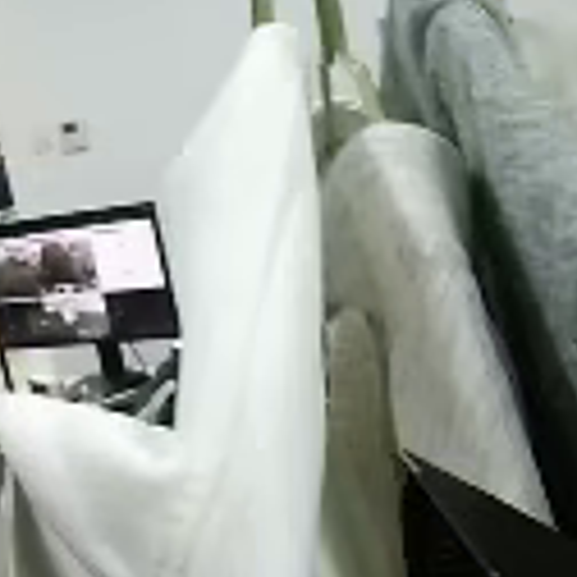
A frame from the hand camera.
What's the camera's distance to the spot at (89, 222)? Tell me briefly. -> The camera is 2.00 meters from the spot at (89, 222).
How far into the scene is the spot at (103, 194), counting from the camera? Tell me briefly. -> 3.10 meters.
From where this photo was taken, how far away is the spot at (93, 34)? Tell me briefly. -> That's 3.06 meters.
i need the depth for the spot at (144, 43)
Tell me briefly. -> Close to 3.03 meters.
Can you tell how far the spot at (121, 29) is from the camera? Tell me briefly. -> Depth: 3.04 meters.
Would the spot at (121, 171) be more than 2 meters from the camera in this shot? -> Yes
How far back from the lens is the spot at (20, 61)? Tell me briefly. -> Estimated at 3.10 meters.
